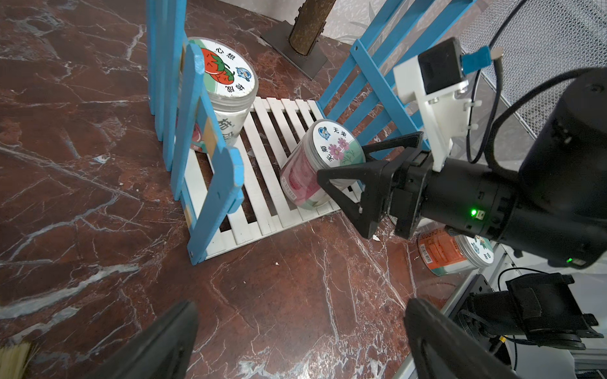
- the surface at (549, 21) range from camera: 0.47 m
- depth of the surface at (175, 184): 0.22 m
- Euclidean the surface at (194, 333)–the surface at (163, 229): 0.16 m
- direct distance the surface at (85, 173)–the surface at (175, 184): 0.08 m
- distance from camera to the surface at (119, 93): 0.26 m
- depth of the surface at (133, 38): 0.31 m
